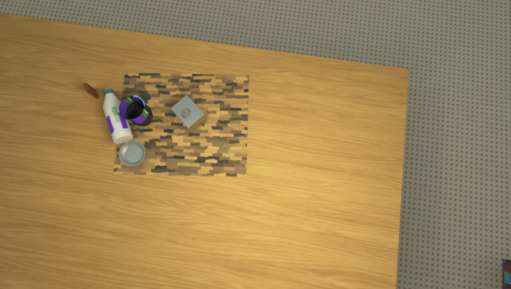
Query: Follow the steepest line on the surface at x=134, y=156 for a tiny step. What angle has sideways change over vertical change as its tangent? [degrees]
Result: 90
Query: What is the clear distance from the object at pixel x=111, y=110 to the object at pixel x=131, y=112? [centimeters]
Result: 0.8
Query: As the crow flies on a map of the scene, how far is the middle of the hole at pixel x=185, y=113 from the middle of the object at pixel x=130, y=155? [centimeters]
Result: 19.1
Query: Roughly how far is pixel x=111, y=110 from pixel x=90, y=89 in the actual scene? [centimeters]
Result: 10.2
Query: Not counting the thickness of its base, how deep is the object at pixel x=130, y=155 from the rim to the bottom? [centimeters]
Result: 1.1
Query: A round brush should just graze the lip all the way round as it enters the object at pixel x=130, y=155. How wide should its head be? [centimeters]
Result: 7.2
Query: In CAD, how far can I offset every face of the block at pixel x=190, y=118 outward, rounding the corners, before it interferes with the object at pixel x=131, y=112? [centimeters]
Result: 5.9
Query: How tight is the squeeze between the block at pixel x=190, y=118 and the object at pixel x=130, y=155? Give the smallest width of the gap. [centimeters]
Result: 12.8
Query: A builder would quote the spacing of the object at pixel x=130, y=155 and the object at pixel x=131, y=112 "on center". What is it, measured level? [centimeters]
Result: 11.3
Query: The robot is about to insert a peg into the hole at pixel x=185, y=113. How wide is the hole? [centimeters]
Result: 3.0
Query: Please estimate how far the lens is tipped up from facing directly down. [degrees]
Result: 12
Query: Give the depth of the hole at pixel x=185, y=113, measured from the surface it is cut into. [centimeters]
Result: 2.7
